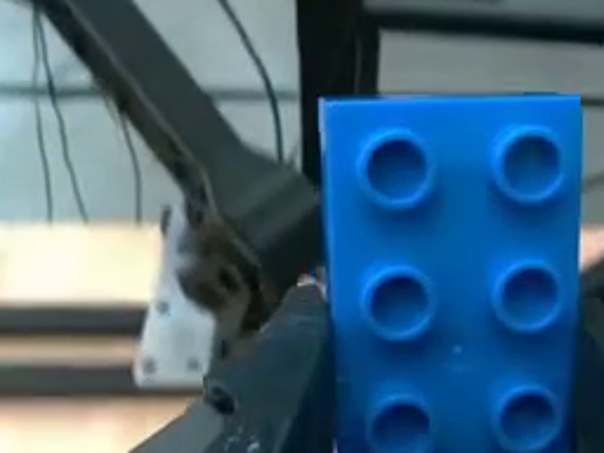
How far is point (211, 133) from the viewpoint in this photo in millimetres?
452

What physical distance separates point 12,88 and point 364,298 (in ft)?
8.37

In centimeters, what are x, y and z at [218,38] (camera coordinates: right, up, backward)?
(-27.5, 63.3, -259.9)

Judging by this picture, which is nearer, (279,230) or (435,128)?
(435,128)

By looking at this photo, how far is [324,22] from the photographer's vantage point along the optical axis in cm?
92.8

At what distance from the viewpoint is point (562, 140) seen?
88 millimetres

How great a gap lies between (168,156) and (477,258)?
0.38 m

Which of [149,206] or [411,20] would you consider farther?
[149,206]

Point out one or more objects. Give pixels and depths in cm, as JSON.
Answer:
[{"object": "block", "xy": [454, 333], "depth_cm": 9.3}]

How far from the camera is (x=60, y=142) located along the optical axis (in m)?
2.22

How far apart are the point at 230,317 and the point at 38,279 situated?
219 millimetres

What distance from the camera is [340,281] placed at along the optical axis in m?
0.09

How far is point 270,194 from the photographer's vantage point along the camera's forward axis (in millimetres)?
452

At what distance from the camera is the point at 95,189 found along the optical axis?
2.06 m

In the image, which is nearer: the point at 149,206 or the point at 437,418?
the point at 437,418

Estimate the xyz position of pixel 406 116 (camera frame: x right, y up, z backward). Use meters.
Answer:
(0.012, 0.013, -0.088)

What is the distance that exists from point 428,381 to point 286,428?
0.03 metres

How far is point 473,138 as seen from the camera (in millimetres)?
89
